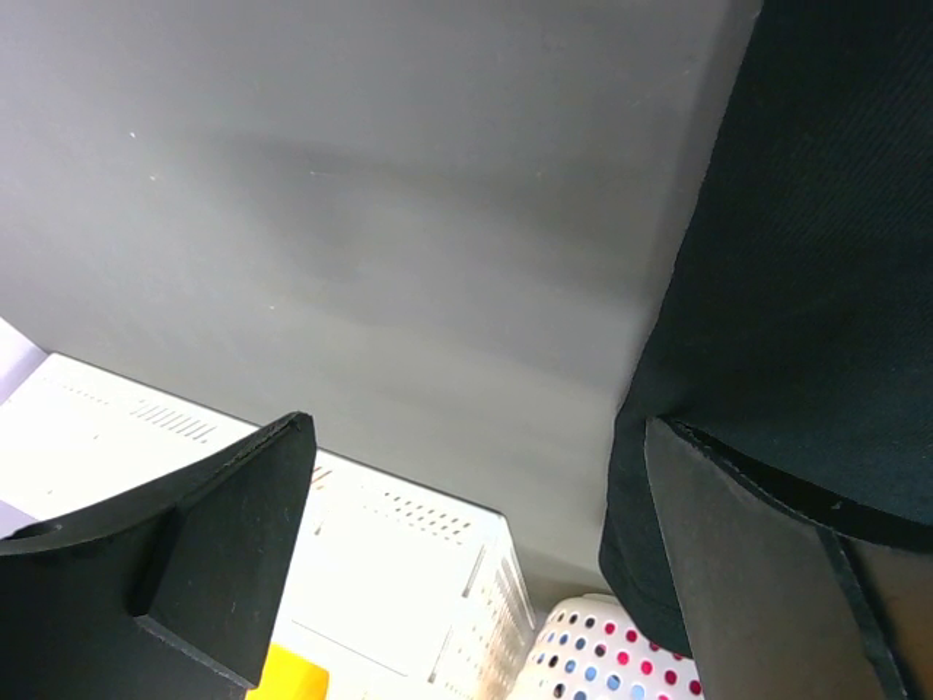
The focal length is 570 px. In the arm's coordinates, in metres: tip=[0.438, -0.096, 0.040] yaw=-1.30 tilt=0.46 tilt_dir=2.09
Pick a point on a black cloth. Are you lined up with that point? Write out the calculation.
Black cloth: at (789, 349)
Spot straight below the gripper: (511, 361)
Gap right in the image: about 0.057 m
Gap up in the image: about 0.042 m
Image right, in the arm's axes = (cos(yaw), sin(yaw)) = (cos(-1.30), sin(-1.30)) = (0.267, -0.964)
Image up, in the arm's axes = (-sin(yaw), cos(yaw)) = (0.964, 0.267)
Move = gap right * image right + gap up * image up = 0.057 * (0.267, -0.964) + 0.042 * (0.964, 0.267) = (0.056, -0.044) m
New position = tip + move = (0.438, -0.096) + (0.056, -0.044) = (0.494, -0.140) m
Length of the move = sqrt(0.056^2 + (-0.044)^2) = 0.071 m
Lined up (within 0.02 m)? 0.071 >= 0.02, so no
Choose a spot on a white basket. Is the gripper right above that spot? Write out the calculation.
White basket: at (406, 598)
Spot straight below the gripper: (511, 361)
Gap right in the image: about -0.023 m
Gap up in the image: about -0.138 m
Image right, in the arm's axes = (cos(yaw), sin(yaw)) = (cos(-1.30), sin(-1.30)) = (0.267, -0.964)
Image up, in the arm's axes = (-sin(yaw), cos(yaw)) = (0.964, 0.267)
Move = gap right * image right + gap up * image up = -0.023 * (0.267, -0.964) + (-0.138) * (0.964, 0.267) = (-0.139, -0.015) m
New position = tip + move = (0.438, -0.096) + (-0.139, -0.015) = (0.299, -0.111) m
Length of the move = sqrt((-0.139)^2 + (-0.015)^2) = 0.140 m
Lined up (within 0.02 m)? 0.140 >= 0.02, so no
